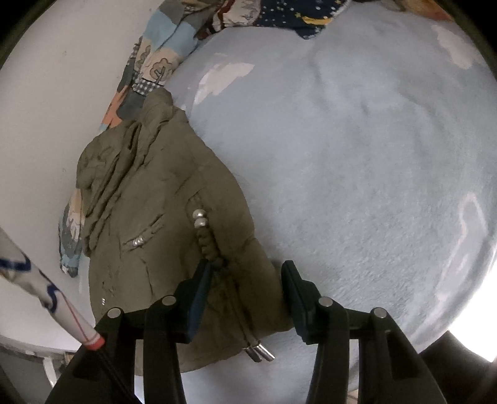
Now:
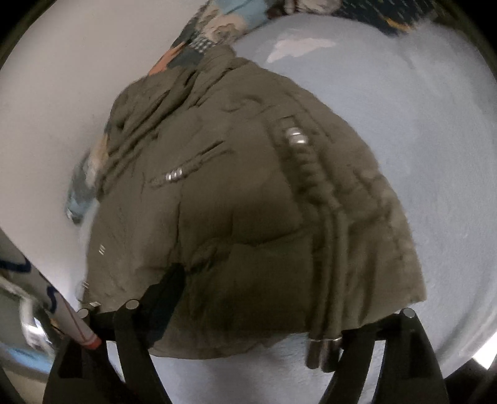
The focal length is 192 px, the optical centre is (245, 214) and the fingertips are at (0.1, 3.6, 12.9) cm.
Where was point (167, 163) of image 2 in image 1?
[132, 227]
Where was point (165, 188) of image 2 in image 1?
[135, 252]
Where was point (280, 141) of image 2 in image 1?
[192, 220]
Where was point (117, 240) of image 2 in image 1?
[113, 294]
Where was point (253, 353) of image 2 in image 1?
[229, 359]
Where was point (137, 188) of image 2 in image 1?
[116, 249]
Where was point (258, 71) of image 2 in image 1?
[180, 133]
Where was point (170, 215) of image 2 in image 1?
[144, 275]
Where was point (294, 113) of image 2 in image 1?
[198, 189]
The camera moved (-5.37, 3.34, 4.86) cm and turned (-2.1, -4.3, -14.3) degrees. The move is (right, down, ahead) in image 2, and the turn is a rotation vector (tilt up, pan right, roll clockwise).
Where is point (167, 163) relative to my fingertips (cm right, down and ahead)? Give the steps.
In image 1: (132, 227)
Lens distortion: too large to triangulate
Estimated depth ≈ 20.4 cm
Right of the camera ≈ -9.0 cm
Down from the camera ≈ -5.9 cm
Offset = (right, down, depth) − fingertips = (-9.0, -5.9, 20.4) − (0.1, 3.6, 12.9) = (-9.1, -9.5, 7.5) cm
If I closed now, would that point be between the fingertips? no
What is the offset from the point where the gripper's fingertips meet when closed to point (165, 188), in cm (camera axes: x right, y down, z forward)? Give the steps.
In image 1: (135, 252)
Lens distortion: too large to triangulate
Estimated depth ≈ 18.4 cm
Right of the camera ≈ -8.2 cm
Down from the camera ≈ -2.6 cm
Offset = (right, down, depth) − fingertips = (-8.2, -2.6, 18.4) − (0.1, 3.6, 12.9) = (-8.3, -6.2, 5.5) cm
If I closed now, would that point be between the fingertips? no
